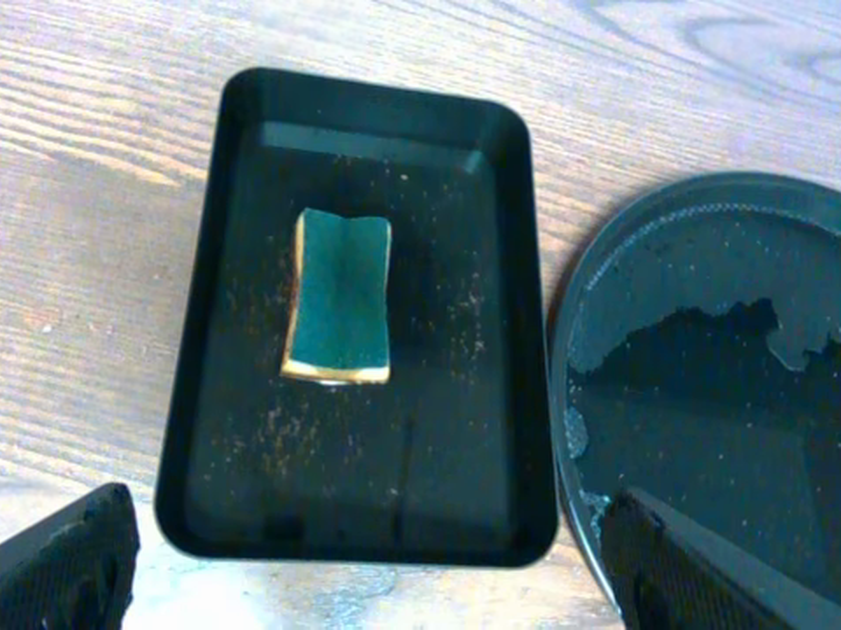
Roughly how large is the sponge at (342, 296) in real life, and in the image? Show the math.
Real size ≈ 9.1 cm
Edge pixels: (334, 382), (351, 219)
Size in the image = √((351 − 334)² + (382 − 219)²) = 164 px
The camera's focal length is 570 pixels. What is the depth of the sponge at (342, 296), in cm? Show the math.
Distance from the camera = focal length × real size / size in the image = 570 × 9.1 / 164 = 31.6 cm
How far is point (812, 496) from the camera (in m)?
0.335
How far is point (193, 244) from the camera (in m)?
0.330
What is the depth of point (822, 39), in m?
0.484
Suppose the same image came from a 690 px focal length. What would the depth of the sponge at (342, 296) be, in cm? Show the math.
Distance from the camera = focal length × real size / size in the image = 690 × 9.1 / 164 = 38.3 cm
